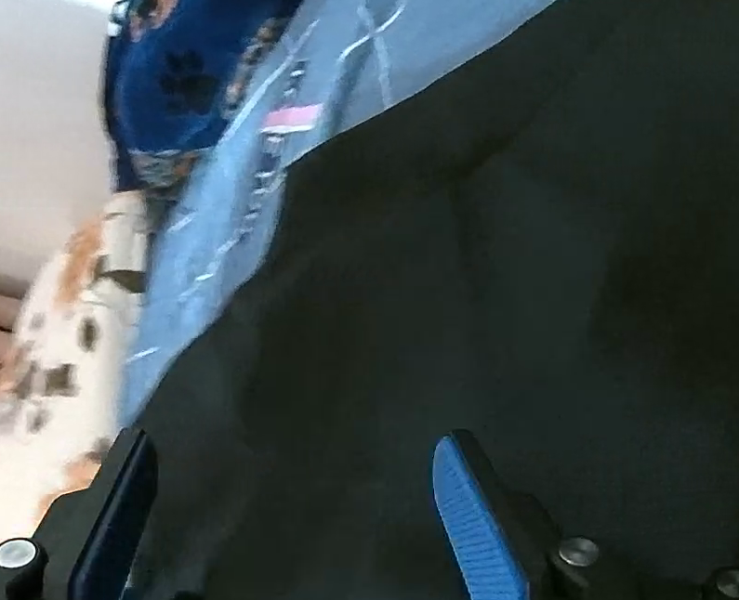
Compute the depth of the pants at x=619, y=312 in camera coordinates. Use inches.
5.2 in
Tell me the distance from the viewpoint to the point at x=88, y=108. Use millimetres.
760 mm
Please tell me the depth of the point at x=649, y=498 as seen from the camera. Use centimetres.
11.2 cm
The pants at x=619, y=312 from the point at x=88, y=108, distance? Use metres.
0.844 m
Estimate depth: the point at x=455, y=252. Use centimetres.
18.6 cm
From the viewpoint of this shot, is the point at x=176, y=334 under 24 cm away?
no
